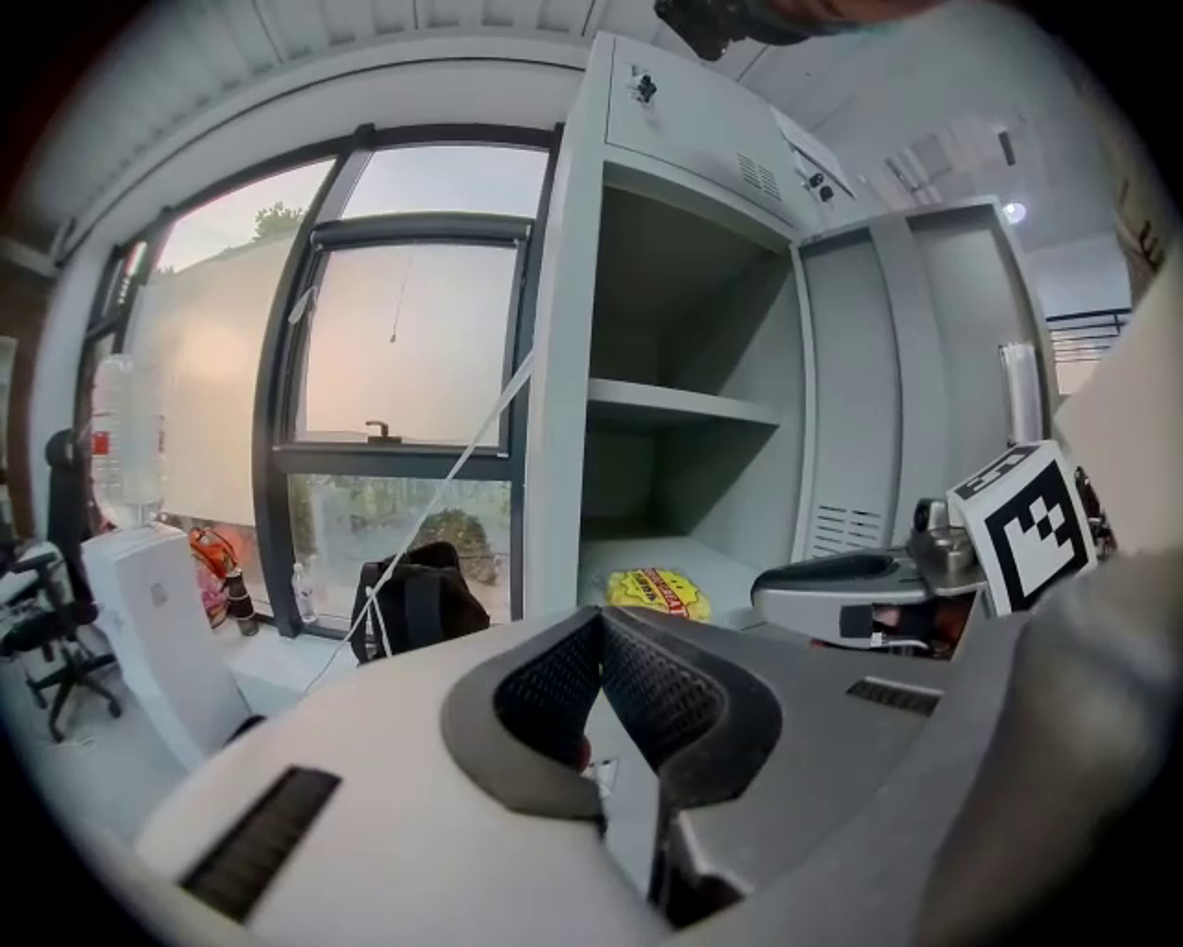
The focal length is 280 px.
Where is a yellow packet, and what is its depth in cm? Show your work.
Position in the image: (658, 590)
Opposite edges: (609, 581), (707, 600)
Size in pixels = √((707 - 609)² + (600 - 581)²) = 100 px
True size ≈ 8.1 cm
Distance from the camera = focal length · true size / size in pixels = 280 · 8.1 / 100 = 22.7 cm
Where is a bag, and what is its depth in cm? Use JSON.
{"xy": [426, 607], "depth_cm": 53.4}
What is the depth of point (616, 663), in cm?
8.9
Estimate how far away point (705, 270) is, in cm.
35.1
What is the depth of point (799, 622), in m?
0.124
